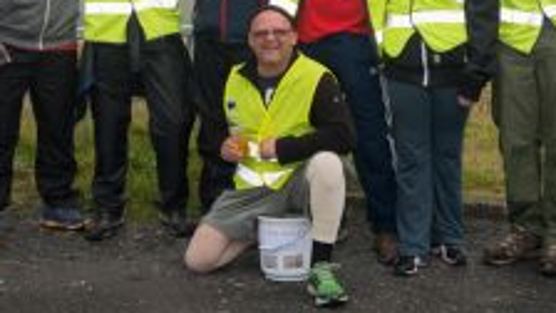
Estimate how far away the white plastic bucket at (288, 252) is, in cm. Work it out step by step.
Endpoints: (284, 216), (284, 282)
Actual size ~ 35.8 cm
Apparent size = 282 - 216 = 66 px
Focal length ~ 1060 px
Depth = focal length * actual size / apparent size = 1060 * 35.8 / 66 = 575.0 cm
